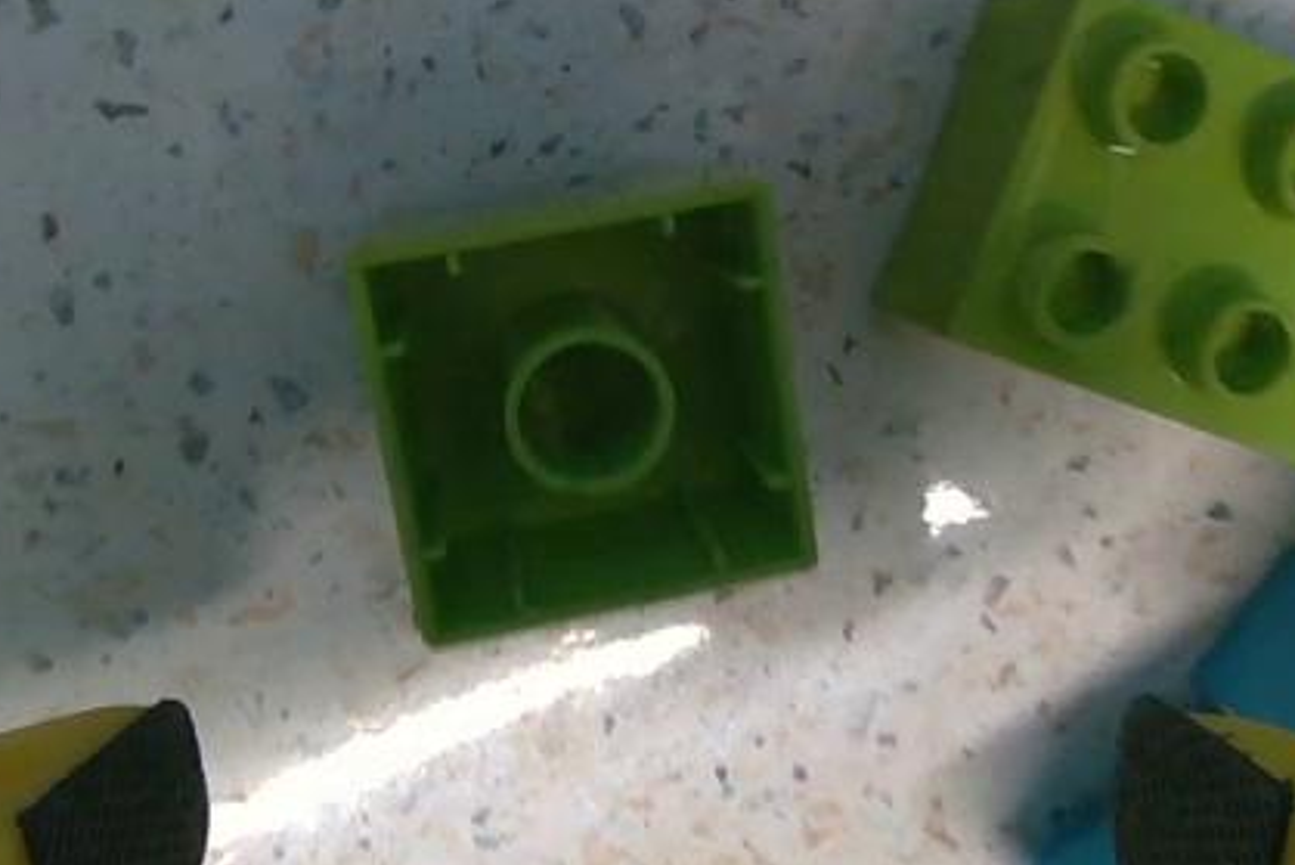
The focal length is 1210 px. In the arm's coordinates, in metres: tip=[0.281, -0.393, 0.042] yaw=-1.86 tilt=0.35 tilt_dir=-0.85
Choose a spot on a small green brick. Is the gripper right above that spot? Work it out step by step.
Small green brick: at (583, 410)
Where the gripper would land: (608, 627)
Error right in the image: about -0.003 m
Error up in the image: about 0.025 m
Image right, in the arm's axes = (cos(yaw), sin(yaw)) = (cos(-1.86), sin(-1.86)) = (-0.285, -0.958)
Image up, in the arm's axes = (-sin(yaw), cos(yaw)) = (0.958, -0.285)
Move = error right * image right + error up * image up = -0.003 * (-0.285, -0.958) + 0.025 * (0.958, -0.285) = (0.025, -0.004) m
New position = tip + move = (0.281, -0.393) + (0.025, -0.004) = (0.306, -0.397) m
Distance to move = sqrt(0.025^2 + (-0.004)^2) = 0.025 m
Lined up (within 0.02 m)? 0.025 >= 0.02, so no
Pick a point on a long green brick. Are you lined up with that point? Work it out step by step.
Long green brick: at (1281, 302)
Where the gripper would land: (608, 627)
Error right in the image: about 0.054 m
Error up in the image: about 0.035 m
Image right, in the arm's axes = (cos(yaw), sin(yaw)) = (cos(-1.86), sin(-1.86)) = (-0.285, -0.958)
Image up, in the arm's axes = (-sin(yaw), cos(yaw)) = (0.958, -0.285)
Move = error right * image right + error up * image up = 0.054 * (-0.285, -0.958) + 0.035 * (0.958, -0.285) = (0.018, -0.062) m
New position = tip + move = (0.281, -0.393) + (0.018, -0.062) = (0.299, -0.455) m
Distance to move = sqrt(0.018^2 + (-0.062)^2) = 0.065 m
Lined up (within 0.02 m)? 0.065 >= 0.02, so no
